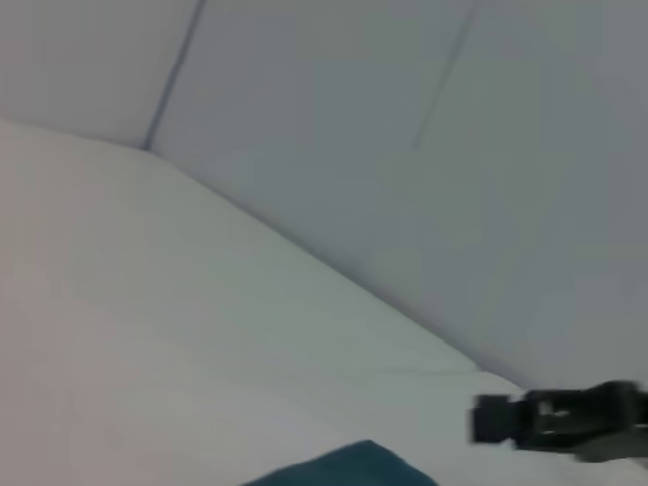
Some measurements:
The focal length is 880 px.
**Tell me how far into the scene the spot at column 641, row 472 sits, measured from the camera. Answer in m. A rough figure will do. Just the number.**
0.80

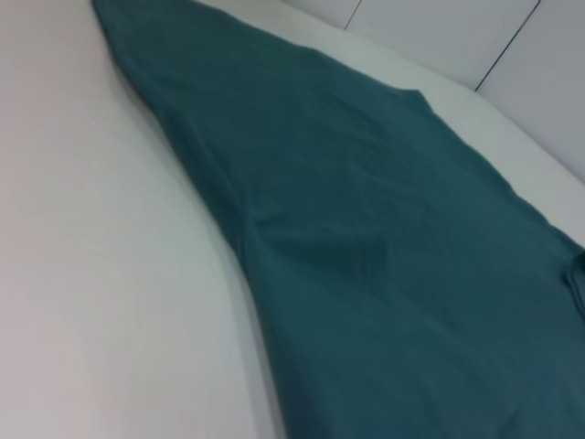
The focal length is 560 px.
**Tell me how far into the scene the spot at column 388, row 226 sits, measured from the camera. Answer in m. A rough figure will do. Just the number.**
0.44

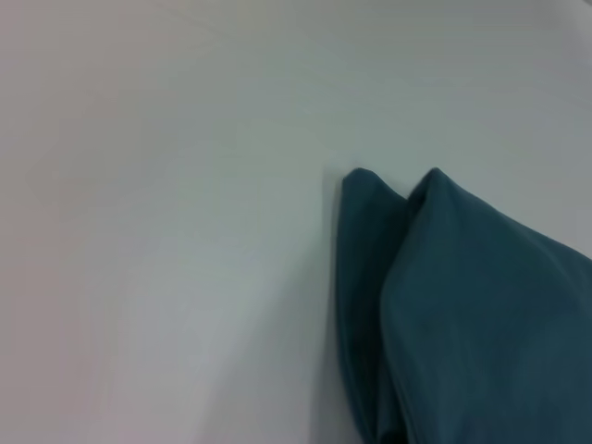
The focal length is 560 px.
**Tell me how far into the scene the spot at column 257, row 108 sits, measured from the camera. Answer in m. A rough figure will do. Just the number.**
0.34

